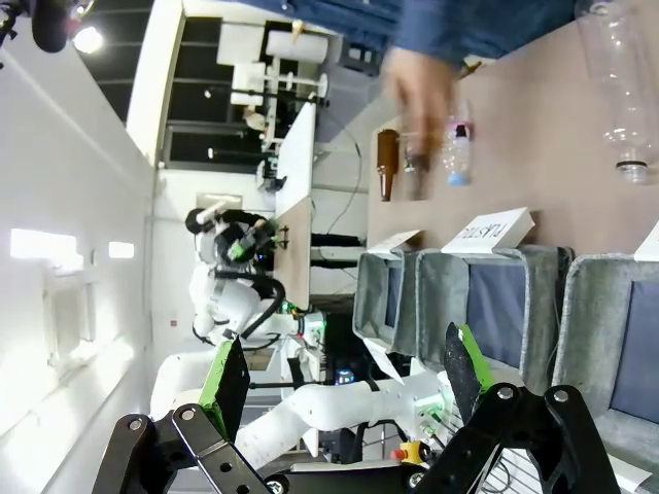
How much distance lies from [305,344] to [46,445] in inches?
75.05

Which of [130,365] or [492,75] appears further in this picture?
[130,365]

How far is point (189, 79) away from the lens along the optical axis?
5788mm

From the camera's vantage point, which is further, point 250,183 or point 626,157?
point 250,183

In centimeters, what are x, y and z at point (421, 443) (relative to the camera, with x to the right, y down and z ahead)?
(26.8, 55.2, 97.9)

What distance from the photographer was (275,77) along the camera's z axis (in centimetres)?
528.9

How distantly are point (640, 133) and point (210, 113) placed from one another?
255.19 inches

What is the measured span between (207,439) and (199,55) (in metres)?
7.146

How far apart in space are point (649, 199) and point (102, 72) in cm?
676.8

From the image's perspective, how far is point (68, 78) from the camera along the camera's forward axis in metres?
2.111

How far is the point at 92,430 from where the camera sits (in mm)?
2532

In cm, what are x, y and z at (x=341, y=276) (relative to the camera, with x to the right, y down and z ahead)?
(9.6, 18.6, 310.9)

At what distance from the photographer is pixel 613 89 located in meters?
0.354

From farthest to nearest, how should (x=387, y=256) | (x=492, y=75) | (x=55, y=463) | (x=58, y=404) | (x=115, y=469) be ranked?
1. (x=58, y=404)
2. (x=55, y=463)
3. (x=387, y=256)
4. (x=492, y=75)
5. (x=115, y=469)

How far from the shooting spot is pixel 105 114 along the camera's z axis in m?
3.045

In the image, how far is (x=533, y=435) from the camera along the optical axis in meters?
0.087

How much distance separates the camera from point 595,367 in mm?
358

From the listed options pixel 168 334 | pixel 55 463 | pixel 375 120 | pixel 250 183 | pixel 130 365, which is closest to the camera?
pixel 55 463

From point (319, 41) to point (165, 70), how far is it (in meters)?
2.636

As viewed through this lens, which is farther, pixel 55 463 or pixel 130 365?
pixel 130 365

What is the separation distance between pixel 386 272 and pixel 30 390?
89.60 inches

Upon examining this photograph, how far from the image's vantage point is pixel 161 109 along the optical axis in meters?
5.223

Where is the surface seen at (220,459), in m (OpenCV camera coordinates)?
(-0.027, 0.050, 0.080)
